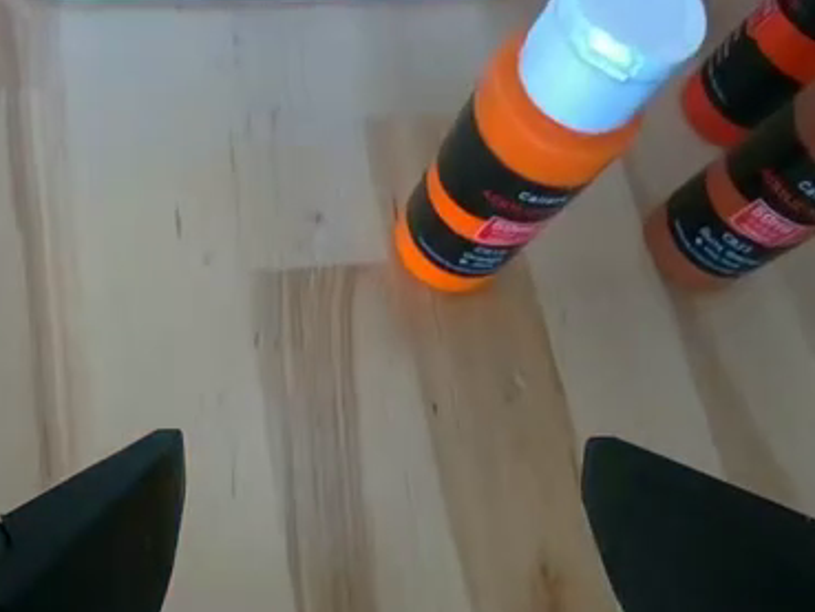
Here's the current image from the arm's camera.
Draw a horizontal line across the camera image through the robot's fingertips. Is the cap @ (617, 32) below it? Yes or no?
No.
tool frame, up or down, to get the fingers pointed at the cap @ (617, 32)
Up.
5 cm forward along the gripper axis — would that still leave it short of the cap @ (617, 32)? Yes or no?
No.
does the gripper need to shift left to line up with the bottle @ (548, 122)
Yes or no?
No.
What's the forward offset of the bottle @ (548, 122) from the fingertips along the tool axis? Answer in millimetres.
48 mm.
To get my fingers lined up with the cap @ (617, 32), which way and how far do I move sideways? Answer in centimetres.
3.9 cm right.
